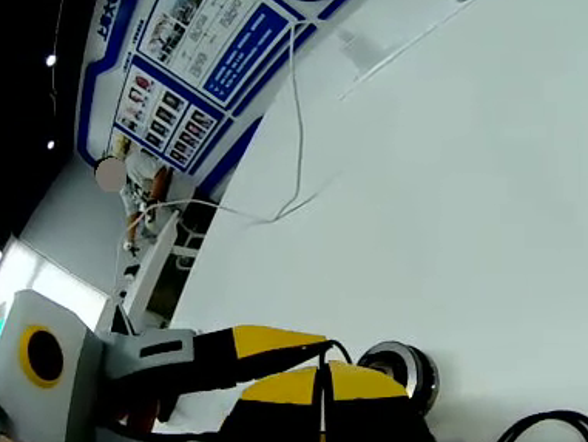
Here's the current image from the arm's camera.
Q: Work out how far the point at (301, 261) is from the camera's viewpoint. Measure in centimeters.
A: Roughly 31.0 cm.
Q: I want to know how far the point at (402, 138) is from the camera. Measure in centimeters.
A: Close to 27.1 cm.
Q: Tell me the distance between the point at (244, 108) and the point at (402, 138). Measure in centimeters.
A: About 271.7 cm.
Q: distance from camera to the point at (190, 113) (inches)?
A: 116.9 in or so.
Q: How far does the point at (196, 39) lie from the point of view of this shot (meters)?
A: The camera is 2.262 m from the point at (196, 39).
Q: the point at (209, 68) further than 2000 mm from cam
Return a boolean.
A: True
